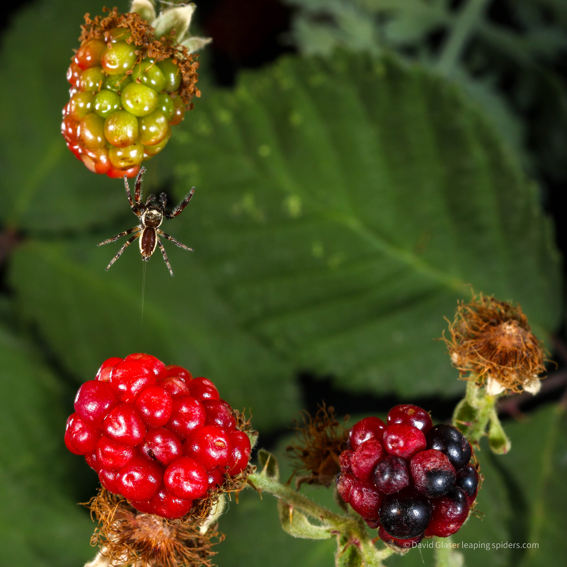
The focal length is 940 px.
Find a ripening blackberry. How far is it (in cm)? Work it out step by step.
Pixel: (158, 436)
Edges: (79, 393), (243, 478)
Span in pixels = √((243 − 79)² + (478 − 393)²) = 185 px
True span ≈ 1.5 cm
Distance from the camera = focal length × true span / span in pixels = 940 × 1.5 / 185 = 7.6 cm
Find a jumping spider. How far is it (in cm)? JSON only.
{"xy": [149, 223], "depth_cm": 9.5}
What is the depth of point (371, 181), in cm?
13.0
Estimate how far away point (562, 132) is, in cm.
14.0
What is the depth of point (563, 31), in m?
0.141
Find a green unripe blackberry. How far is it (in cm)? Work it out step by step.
Pixel: (126, 92)
Edges: (103, 173), (166, 8)
Span in pixels = √((166 − 103)² + (173 − 8)²) = 177 px
True span ≈ 1.5 cm
Distance from the camera = focal length × true span / span in pixels = 940 × 1.5 / 177 = 8.0 cm
